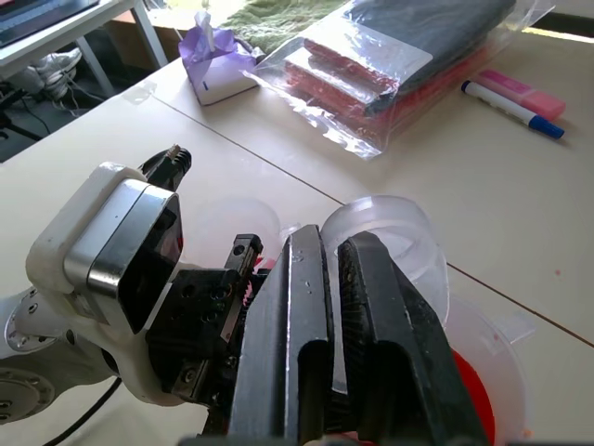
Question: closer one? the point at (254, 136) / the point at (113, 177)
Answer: The point at (113, 177).

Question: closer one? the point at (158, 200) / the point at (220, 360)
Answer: The point at (158, 200).

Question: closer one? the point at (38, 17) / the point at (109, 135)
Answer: The point at (109, 135).

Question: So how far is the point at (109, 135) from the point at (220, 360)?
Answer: 501 mm.

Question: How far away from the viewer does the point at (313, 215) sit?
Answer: 366 mm.

